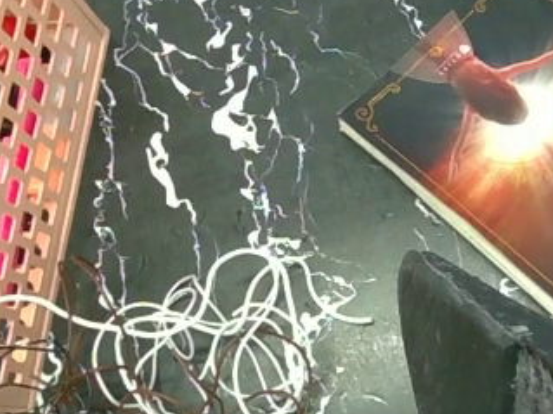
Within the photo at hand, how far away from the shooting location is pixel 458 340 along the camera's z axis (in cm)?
11.6

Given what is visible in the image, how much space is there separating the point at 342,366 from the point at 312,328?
26 millimetres

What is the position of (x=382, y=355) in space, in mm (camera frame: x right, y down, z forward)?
(56, 80, 415)

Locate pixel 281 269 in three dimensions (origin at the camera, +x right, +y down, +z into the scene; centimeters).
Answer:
(0.2, 3.6, 43.8)

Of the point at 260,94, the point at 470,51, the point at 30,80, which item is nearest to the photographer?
the point at 30,80

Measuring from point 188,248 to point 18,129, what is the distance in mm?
122

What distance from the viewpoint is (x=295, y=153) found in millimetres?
456

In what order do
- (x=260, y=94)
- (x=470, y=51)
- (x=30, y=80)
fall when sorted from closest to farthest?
1. (x=30, y=80)
2. (x=470, y=51)
3. (x=260, y=94)

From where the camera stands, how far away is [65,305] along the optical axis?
45.6cm

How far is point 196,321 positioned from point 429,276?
320 mm

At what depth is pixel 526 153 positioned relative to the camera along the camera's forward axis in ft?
1.369

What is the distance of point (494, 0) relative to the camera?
0.448 metres

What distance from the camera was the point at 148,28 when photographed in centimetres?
50.1

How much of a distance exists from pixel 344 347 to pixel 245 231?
8.8 centimetres

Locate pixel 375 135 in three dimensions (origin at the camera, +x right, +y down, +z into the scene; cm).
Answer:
(5.5, -4.1, 42.9)

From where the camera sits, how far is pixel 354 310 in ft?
1.390

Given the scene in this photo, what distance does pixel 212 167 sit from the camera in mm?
464

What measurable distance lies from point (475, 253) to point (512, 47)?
0.121 metres

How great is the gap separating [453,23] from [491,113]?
6.2cm

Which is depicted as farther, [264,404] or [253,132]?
[253,132]

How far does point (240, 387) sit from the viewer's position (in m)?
0.424

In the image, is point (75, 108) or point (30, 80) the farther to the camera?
point (75, 108)
